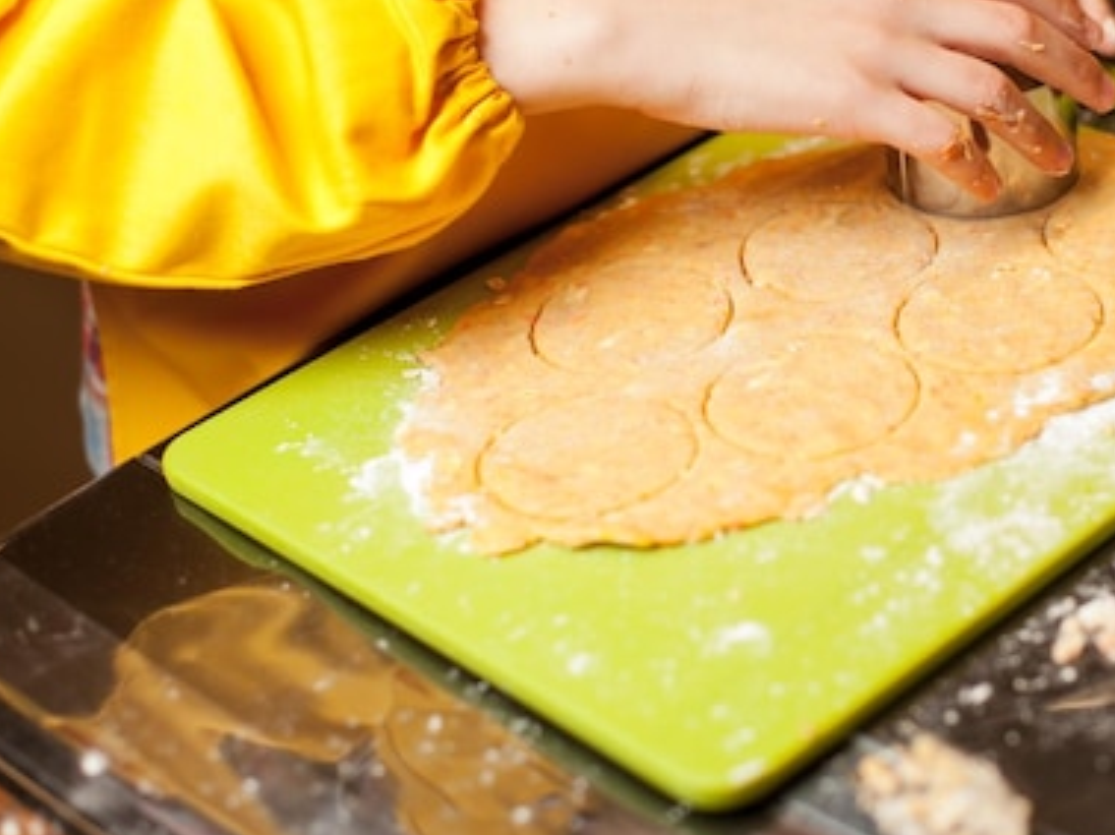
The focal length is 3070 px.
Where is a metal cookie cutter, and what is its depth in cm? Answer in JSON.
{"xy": [1001, 157], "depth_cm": 100.7}
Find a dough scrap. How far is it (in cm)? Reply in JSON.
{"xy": [809, 340], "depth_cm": 96.4}
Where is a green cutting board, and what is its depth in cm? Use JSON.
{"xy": [848, 567], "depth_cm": 87.0}
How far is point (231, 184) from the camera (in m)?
0.93
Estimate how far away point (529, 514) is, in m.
0.90
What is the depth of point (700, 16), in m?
0.97
